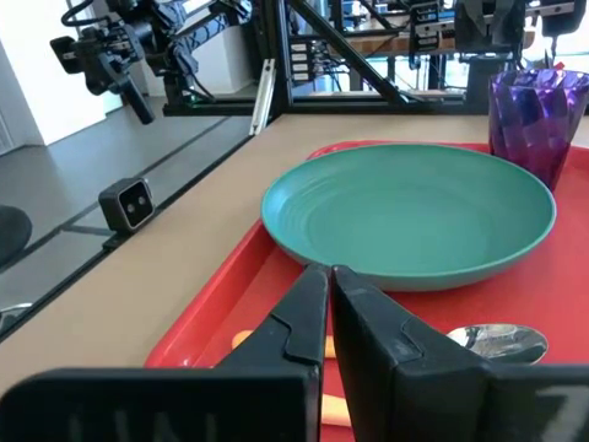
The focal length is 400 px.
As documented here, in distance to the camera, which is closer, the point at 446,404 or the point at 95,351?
the point at 446,404

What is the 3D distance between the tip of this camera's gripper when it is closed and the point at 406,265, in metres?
0.25

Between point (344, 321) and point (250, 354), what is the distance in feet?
0.10

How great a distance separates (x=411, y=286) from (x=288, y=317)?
0.718ft

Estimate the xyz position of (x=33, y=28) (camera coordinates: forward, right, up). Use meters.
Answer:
(3.321, -2.176, 1.603)

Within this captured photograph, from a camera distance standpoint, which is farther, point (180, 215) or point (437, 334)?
point (180, 215)

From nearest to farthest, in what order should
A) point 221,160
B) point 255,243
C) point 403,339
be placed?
point 403,339 < point 255,243 < point 221,160

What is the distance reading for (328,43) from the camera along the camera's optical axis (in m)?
0.78

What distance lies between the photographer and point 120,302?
352 millimetres

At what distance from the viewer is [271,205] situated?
1.291 ft

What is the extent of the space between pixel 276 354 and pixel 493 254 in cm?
31.6

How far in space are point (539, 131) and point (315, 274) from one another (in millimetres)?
388

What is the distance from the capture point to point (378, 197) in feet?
1.46

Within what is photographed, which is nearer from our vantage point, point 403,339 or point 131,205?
point 403,339

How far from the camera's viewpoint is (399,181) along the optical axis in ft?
1.50

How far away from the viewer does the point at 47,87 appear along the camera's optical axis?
3.49 metres

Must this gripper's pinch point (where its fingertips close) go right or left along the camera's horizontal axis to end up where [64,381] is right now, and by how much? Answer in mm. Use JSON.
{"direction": "left", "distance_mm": 31}

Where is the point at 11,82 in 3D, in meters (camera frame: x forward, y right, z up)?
(3.280, -2.330, 1.138)

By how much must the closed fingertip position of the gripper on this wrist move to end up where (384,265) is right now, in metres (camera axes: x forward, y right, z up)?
(0.234, 0.066, -0.020)

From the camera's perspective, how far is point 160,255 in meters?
0.41

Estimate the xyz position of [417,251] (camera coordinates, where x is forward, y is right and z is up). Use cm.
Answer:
(35.8, 11.0, -2.7)

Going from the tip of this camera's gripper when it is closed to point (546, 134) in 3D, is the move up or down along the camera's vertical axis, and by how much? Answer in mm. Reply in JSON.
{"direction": "up", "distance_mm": 104}

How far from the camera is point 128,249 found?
1.391 feet

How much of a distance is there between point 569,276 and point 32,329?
443mm

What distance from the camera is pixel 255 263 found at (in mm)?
363

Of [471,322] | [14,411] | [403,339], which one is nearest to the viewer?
[14,411]

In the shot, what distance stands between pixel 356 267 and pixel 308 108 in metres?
0.58
